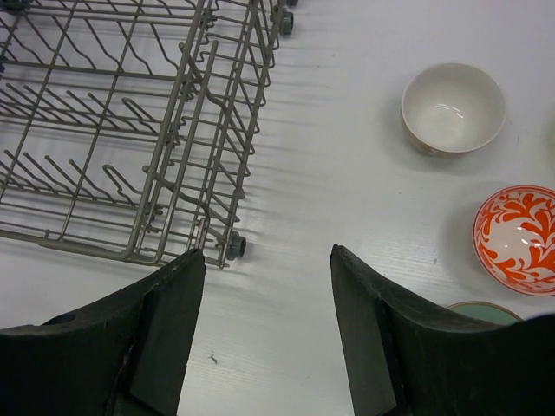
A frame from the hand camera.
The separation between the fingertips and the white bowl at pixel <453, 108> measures 15 inches.
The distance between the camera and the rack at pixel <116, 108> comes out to 19 inches.
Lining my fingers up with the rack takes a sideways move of 9 inches to the left.
